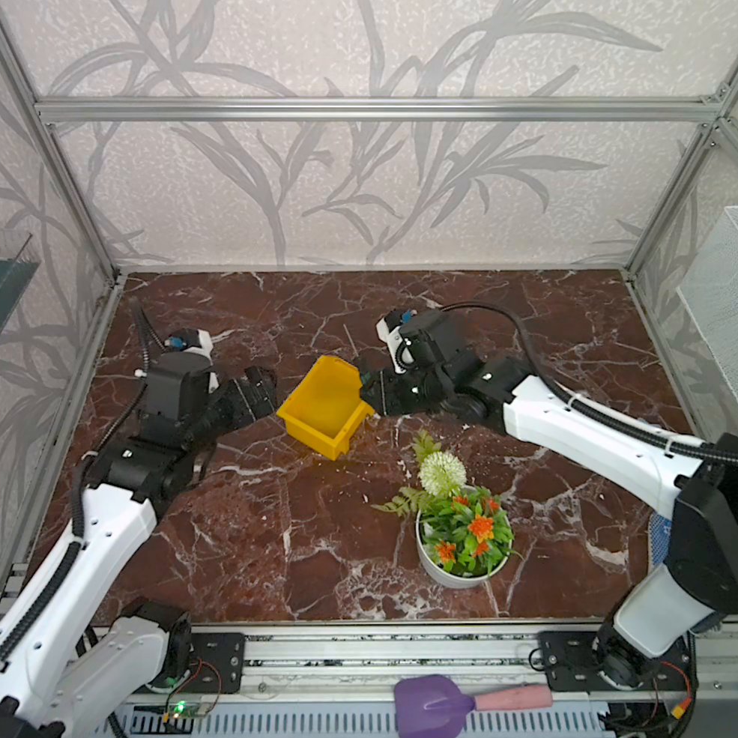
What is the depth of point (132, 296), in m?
1.193
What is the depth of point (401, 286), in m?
1.215
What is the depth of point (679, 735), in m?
0.698
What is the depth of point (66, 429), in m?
1.011
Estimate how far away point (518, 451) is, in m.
0.959
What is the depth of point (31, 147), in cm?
98.6
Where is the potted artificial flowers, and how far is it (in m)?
(465, 530), 0.685 m
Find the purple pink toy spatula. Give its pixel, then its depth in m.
(431, 707), 0.706 m
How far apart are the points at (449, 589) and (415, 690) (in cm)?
13.8
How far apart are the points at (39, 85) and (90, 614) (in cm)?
85.7
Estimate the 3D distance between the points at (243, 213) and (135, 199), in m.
0.217
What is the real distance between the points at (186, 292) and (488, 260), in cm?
68.4
